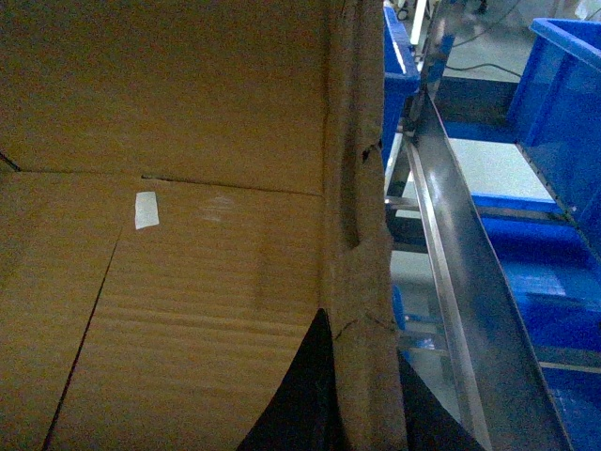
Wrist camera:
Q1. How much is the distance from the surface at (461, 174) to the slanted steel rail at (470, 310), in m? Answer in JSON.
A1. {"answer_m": 0.163}

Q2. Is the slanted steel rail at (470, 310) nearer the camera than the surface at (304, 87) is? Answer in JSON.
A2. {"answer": false}

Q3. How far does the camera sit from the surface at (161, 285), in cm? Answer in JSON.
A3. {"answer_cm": 26.0}

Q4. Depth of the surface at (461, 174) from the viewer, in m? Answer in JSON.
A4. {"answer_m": 0.440}

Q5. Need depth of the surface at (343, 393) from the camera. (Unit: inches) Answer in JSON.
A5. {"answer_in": 2.7}

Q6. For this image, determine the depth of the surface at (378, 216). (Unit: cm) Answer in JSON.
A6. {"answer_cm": 7.1}

